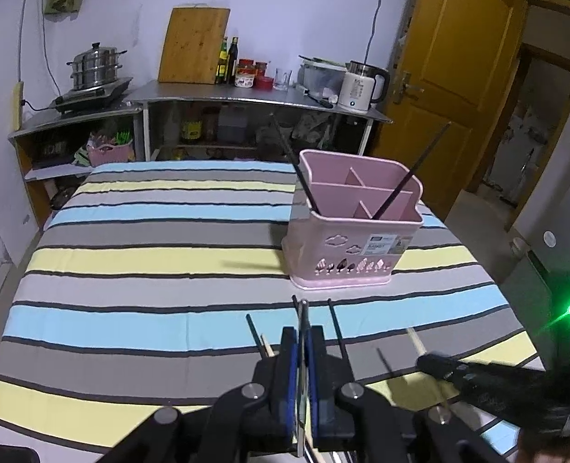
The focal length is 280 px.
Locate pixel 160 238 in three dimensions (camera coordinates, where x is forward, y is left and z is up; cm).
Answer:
(36.1, 17.1, -0.7)

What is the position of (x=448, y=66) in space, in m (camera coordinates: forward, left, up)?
(1.133, -0.840, 0.911)

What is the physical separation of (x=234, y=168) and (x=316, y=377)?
1.790 feet

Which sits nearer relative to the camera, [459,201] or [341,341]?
[341,341]

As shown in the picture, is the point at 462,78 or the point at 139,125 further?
the point at 462,78

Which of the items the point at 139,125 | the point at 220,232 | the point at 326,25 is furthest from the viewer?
the point at 326,25

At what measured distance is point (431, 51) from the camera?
1081 millimetres

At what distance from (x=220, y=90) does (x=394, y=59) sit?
3.430ft

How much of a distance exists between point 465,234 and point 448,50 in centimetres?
146.5

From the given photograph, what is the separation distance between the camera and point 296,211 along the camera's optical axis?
338 millimetres

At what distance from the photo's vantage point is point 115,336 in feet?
0.785

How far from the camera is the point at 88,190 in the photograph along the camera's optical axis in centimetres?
43.6

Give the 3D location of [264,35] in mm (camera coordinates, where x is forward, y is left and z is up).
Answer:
(1247, 125, 1057)

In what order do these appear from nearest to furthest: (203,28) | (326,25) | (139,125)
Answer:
(139,125)
(203,28)
(326,25)

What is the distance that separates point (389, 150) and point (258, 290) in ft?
4.509

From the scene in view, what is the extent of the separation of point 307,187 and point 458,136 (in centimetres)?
166.3

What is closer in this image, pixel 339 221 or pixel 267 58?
pixel 339 221

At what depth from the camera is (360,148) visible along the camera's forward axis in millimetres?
1294

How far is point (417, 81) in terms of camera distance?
3.897ft

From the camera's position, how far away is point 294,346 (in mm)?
99

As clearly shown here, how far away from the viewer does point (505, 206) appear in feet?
9.196

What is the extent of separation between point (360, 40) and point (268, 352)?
1.691 m

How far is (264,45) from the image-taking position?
128.4cm
